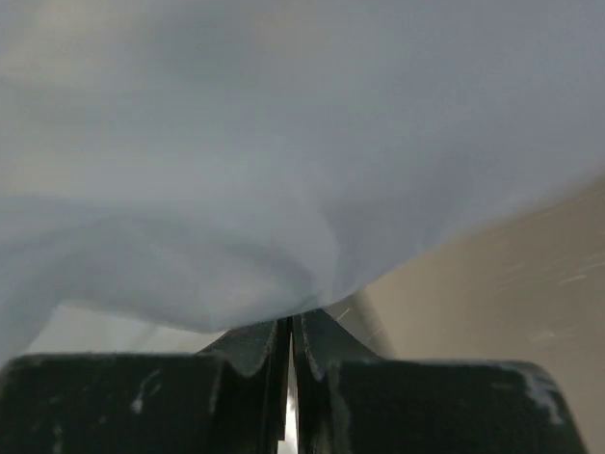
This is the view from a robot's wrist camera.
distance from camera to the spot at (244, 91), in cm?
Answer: 15.1 cm
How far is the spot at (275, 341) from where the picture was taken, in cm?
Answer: 8.7 cm
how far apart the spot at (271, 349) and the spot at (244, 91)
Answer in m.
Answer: 0.108 m
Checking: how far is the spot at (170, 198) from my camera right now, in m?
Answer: 0.146 m
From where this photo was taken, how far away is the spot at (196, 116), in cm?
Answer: 15.2 cm
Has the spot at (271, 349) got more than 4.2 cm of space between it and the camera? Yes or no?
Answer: yes
